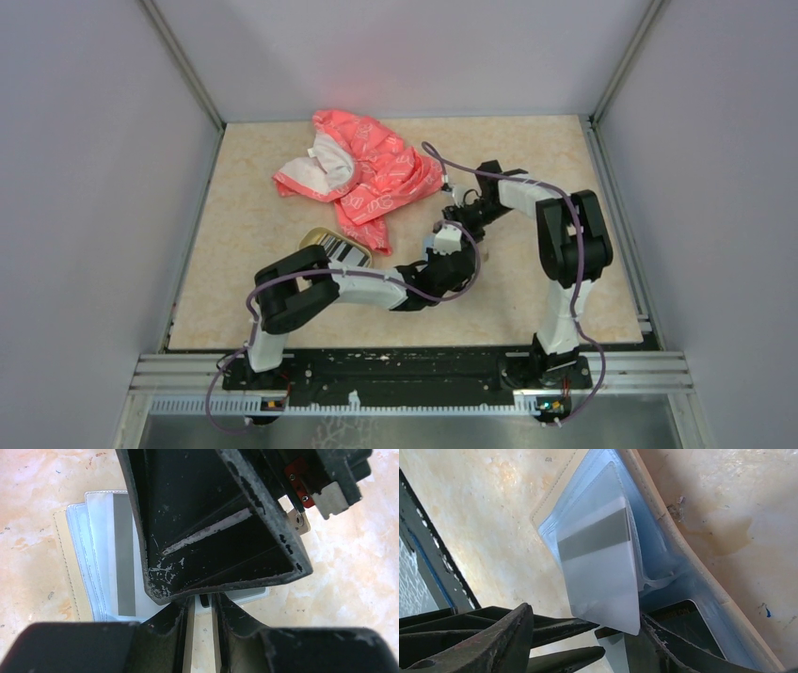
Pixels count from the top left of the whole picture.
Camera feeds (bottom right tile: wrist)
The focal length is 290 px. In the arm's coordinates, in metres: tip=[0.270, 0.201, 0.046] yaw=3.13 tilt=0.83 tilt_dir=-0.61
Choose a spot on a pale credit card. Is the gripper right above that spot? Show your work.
Pale credit card: at (603, 568)
Going straight down, the gripper lands at: (583, 605)
Offset right in the image ≈ 0.013 m
Offset up in the image ≈ 0.026 m
Image right, in the arm's axes = (cos(yaw), sin(yaw)) = (cos(3.13), sin(3.13)) = (-1.000, 0.012)
Image up, in the arm's axes = (-sin(yaw), cos(yaw)) = (-0.012, -1.000)
Move = offset right × image right + offset up × image up = 0.013 × (-1.000, 0.012) + 0.026 × (-0.012, -1.000) = (-0.013, -0.026) m
Target = tip + move = (0.270, 0.201) + (-0.013, -0.026) = (0.257, 0.175) m
Length of the move = √((-0.013)² + (-0.026)²) = 0.029 m
Lined up (within 0.02 m)? 0.029 ≥ 0.02, so no
